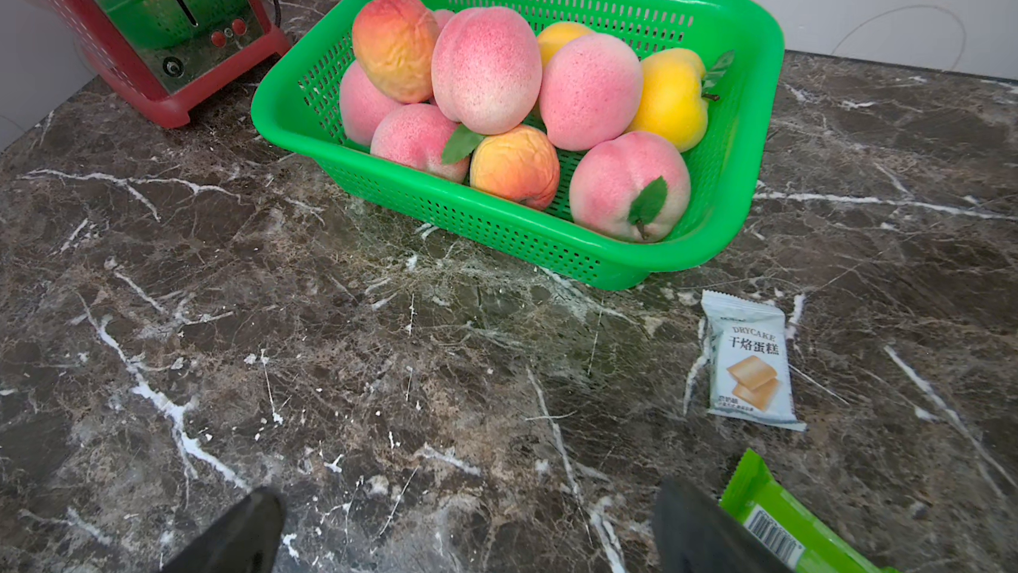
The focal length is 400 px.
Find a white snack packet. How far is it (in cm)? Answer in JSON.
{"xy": [750, 390], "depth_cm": 25.5}
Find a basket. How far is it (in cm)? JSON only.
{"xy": [659, 14], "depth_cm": 34.6}
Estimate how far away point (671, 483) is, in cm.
9.2
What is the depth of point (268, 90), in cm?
33.8
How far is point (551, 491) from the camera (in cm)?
25.5
